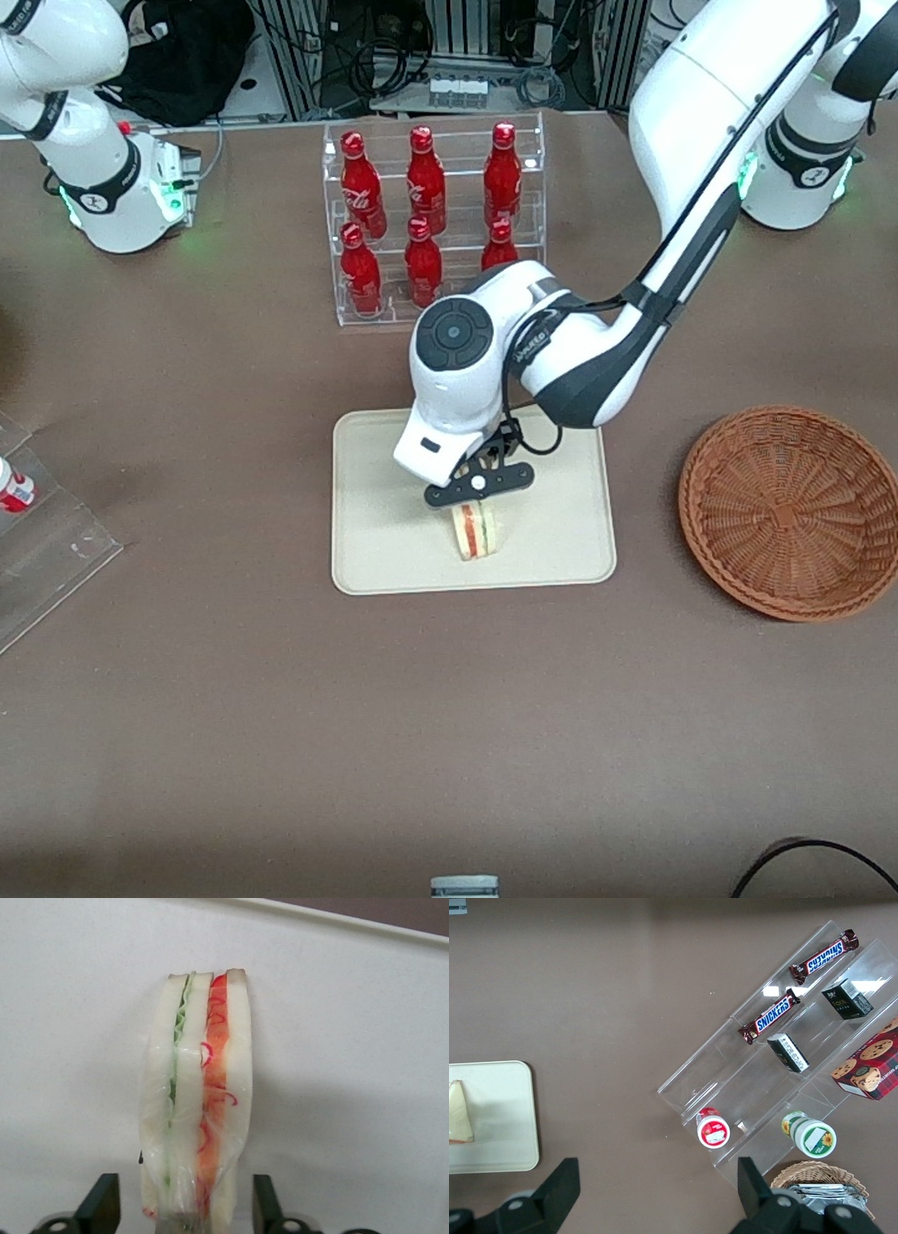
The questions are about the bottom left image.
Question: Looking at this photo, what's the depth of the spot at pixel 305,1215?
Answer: 25.0 centimetres

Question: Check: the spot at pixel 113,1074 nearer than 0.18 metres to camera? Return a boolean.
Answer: false

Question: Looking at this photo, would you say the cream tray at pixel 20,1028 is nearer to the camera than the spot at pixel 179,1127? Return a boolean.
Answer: false

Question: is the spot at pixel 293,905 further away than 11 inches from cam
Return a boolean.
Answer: false

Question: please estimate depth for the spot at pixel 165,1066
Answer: 16.7 centimetres

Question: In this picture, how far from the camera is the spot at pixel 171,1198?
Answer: 16.1 centimetres

